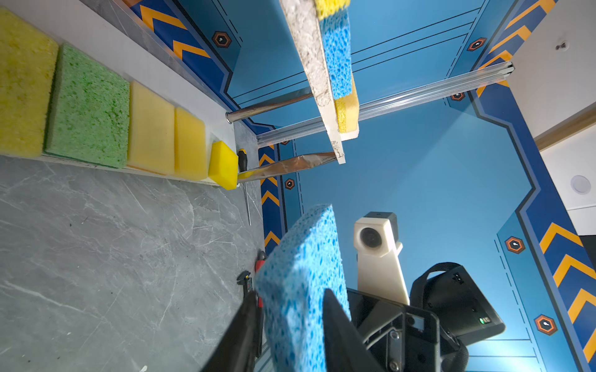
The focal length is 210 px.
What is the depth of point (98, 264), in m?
0.289
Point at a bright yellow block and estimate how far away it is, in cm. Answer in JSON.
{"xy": [151, 110], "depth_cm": 31.4}
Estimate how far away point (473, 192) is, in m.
0.684
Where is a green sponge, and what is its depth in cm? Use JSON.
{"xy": [88, 124], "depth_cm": 23.2}
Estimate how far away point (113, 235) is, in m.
0.312
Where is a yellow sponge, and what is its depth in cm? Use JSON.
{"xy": [224, 159], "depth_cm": 46.6}
